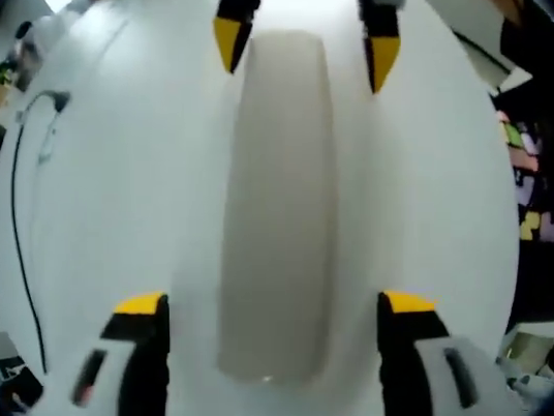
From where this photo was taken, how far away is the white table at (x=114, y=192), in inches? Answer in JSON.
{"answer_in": 5}

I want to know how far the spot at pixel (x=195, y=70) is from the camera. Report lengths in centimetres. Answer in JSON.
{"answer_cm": 16}

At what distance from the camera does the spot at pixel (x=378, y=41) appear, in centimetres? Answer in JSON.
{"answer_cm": 9}

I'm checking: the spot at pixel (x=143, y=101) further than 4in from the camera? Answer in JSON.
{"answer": true}

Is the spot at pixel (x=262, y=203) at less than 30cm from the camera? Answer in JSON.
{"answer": true}

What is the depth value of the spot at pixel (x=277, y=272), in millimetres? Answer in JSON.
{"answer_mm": 124}

